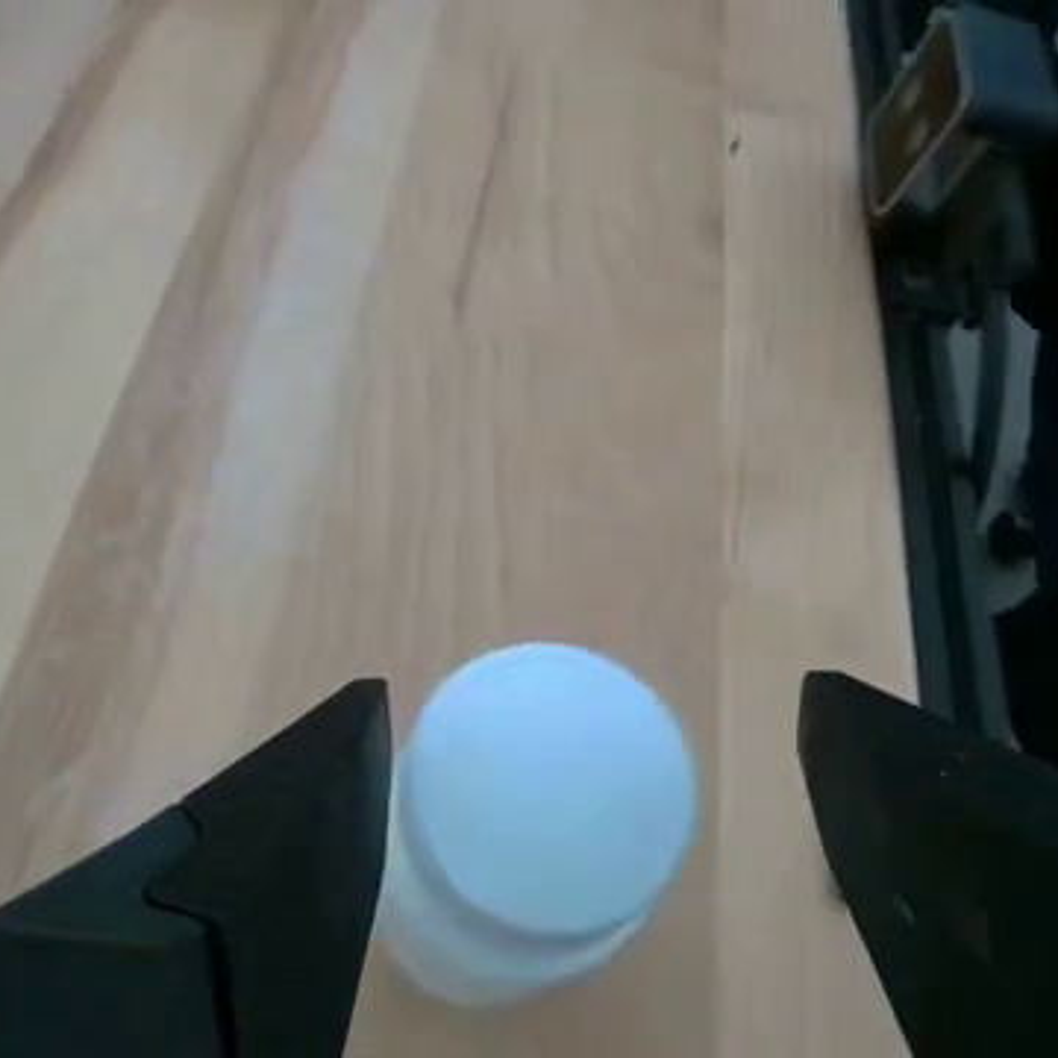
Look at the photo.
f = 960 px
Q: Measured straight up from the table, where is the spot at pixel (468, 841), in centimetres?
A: 6.4 cm
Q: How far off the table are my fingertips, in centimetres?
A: 8.0 cm
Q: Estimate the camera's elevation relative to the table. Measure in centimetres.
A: 18.4 cm
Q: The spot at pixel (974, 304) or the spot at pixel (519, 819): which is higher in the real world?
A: The spot at pixel (519, 819)
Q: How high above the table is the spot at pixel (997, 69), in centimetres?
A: 5.2 cm
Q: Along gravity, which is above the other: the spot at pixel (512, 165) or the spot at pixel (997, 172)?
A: The spot at pixel (997, 172)
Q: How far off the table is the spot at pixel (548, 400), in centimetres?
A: 0.0 cm
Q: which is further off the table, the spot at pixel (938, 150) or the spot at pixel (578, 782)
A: The spot at pixel (578, 782)
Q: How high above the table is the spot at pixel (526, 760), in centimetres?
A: 6.5 cm
